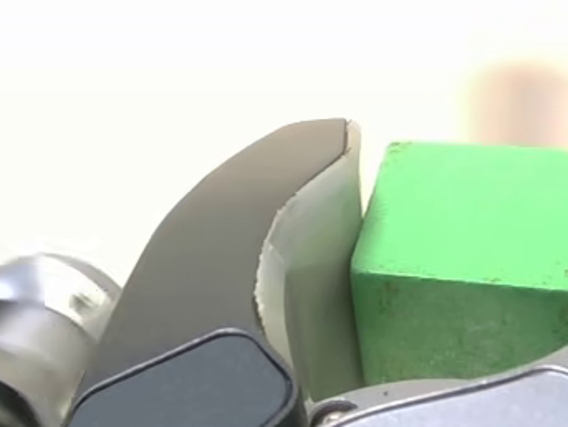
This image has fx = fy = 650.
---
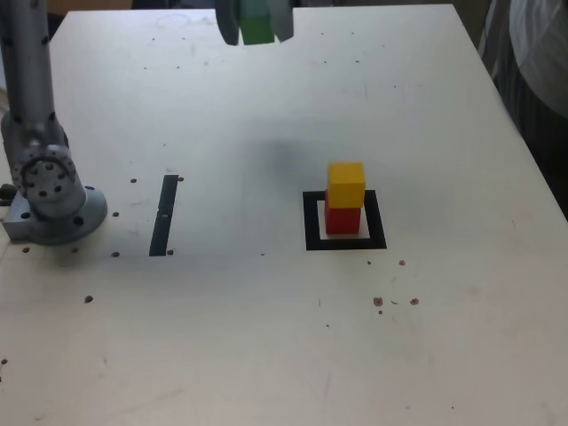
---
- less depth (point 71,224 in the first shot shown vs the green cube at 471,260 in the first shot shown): The green cube at 471,260 in the first shot shown
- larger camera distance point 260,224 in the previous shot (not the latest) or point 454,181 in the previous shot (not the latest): Point 454,181 in the previous shot (not the latest)
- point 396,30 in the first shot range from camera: 28.4 cm
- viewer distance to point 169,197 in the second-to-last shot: 36.0 cm
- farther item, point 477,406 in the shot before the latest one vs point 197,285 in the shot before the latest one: Point 197,285 in the shot before the latest one
